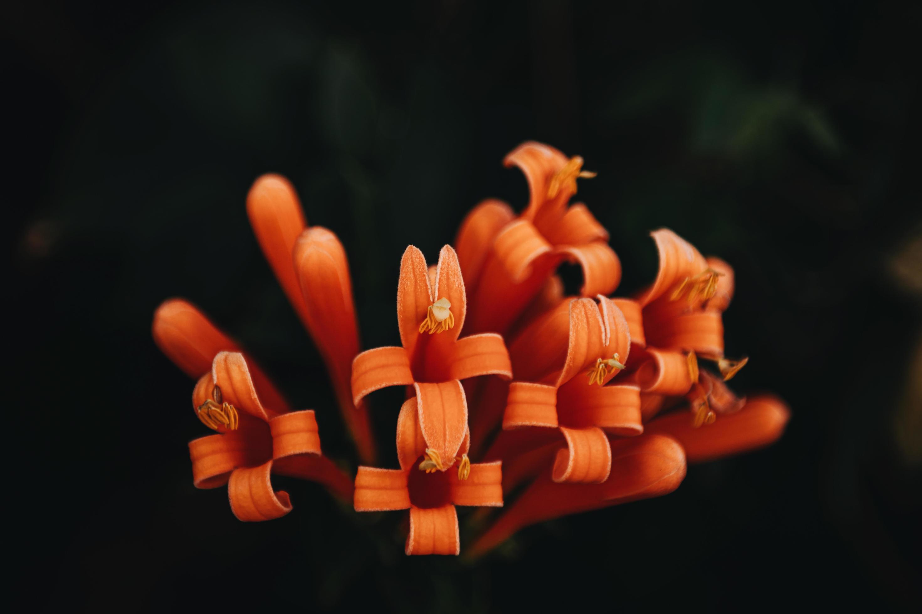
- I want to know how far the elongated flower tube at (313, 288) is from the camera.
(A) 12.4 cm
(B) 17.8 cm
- (B)
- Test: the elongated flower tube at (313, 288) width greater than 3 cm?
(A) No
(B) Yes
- (A)
